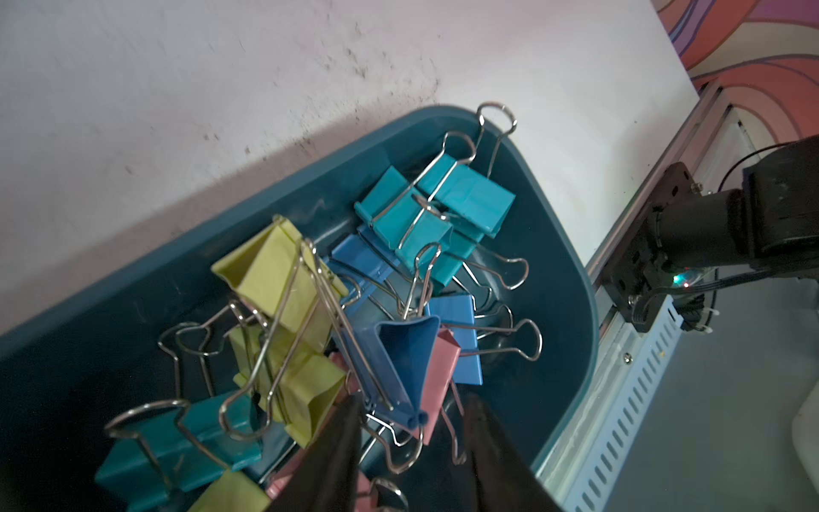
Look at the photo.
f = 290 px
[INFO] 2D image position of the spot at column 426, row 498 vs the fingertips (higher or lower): lower
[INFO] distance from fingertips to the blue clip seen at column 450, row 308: 8.9cm
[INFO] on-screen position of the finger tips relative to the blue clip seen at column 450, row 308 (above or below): below
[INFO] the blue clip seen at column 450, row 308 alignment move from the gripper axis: right: 2.5cm and down: 2.3cm
